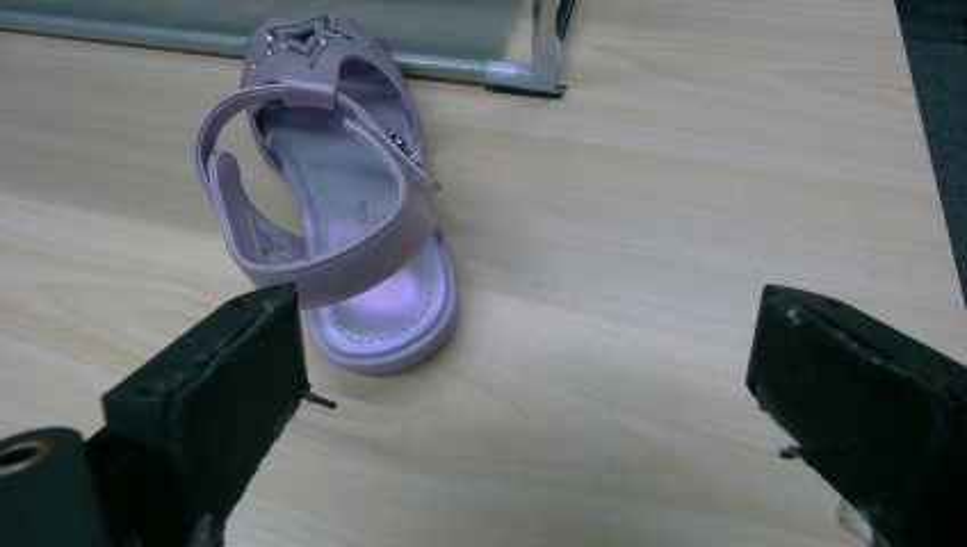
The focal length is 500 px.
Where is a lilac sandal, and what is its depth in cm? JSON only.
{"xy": [324, 99], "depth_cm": 15.6}
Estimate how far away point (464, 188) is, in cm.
21.6
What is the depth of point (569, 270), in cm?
19.1
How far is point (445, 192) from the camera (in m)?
0.21
